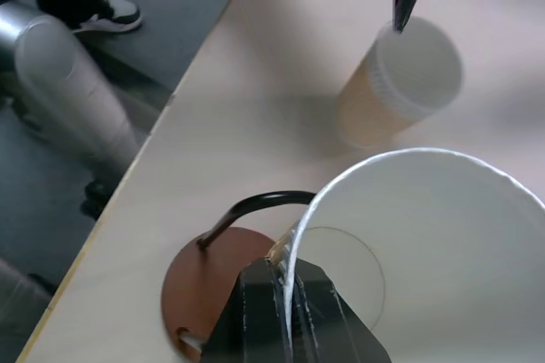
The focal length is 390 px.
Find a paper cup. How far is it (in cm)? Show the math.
Position in the image: (378, 99)
Endpoints: (372, 45), (415, 122)
Apparent size = √((415 − 372)² + (122 − 45)²) = 88 px
Physical size ≈ 6.2 cm
Depth = focal length × physical size ÷ apparent size = 390 × 6.2 ÷ 88 = 27.5 cm
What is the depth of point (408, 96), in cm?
27.0
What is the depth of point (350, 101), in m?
0.295
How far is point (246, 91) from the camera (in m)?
0.328
